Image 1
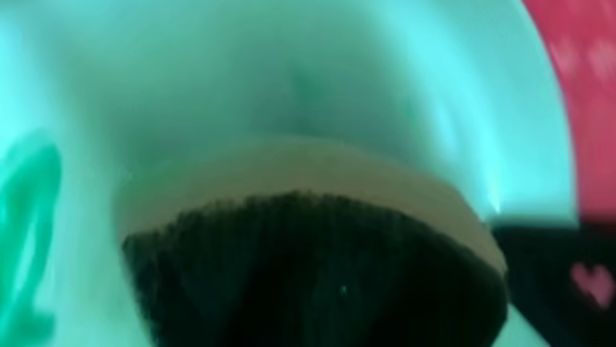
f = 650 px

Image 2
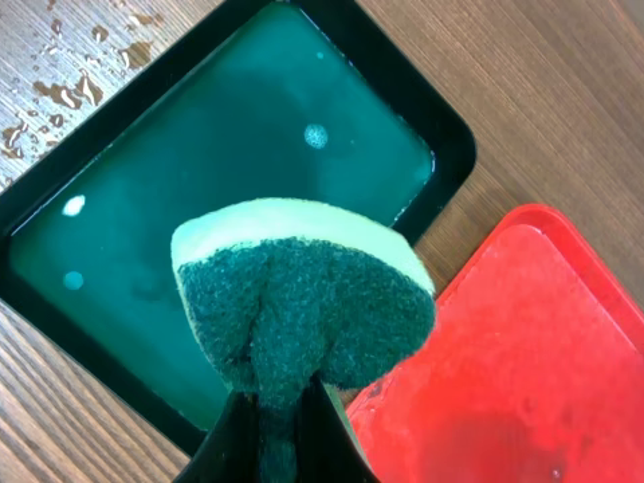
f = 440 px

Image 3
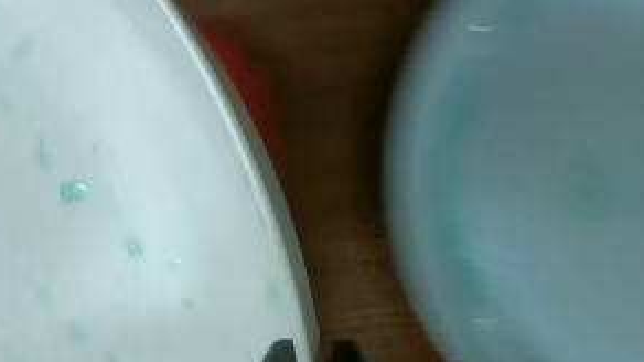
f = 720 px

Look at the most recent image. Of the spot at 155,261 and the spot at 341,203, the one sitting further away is the spot at 341,203.
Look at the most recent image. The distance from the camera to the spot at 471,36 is 22.9 centimetres.
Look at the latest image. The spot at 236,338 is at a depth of 9.8 centimetres.
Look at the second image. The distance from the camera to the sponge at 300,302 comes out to 7.5 centimetres.
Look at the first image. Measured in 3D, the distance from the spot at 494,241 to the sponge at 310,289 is 10.4 centimetres.
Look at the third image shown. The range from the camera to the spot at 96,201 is 10.2 centimetres.
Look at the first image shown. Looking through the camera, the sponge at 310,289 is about 8.5 centimetres away.
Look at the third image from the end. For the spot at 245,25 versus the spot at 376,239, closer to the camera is the spot at 376,239.
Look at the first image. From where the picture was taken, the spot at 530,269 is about 17.1 centimetres away.
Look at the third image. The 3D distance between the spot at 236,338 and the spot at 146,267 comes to 1.6 centimetres.
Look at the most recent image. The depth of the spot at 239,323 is 9.8 centimetres.
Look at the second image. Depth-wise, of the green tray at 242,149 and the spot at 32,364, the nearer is the spot at 32,364.
